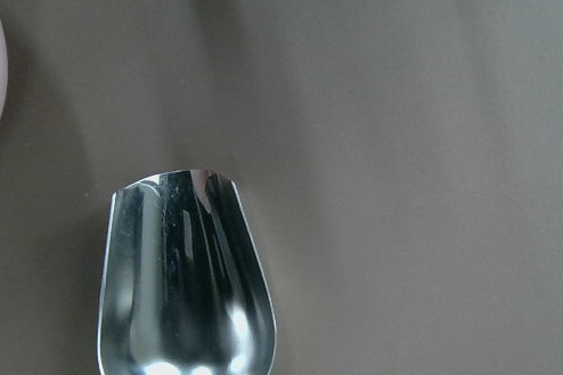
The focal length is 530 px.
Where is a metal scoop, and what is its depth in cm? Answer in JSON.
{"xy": [188, 325], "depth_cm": 29.4}
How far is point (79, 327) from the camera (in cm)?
32.7
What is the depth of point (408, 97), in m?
0.32
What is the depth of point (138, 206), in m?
0.30
